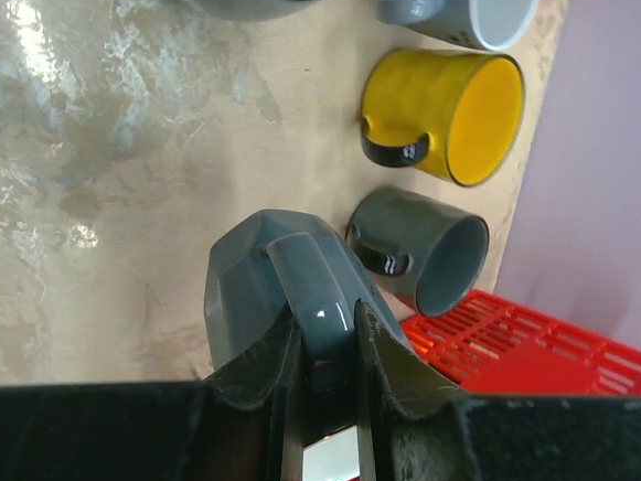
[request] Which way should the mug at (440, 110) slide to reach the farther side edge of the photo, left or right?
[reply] left
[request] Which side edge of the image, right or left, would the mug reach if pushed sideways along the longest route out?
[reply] left
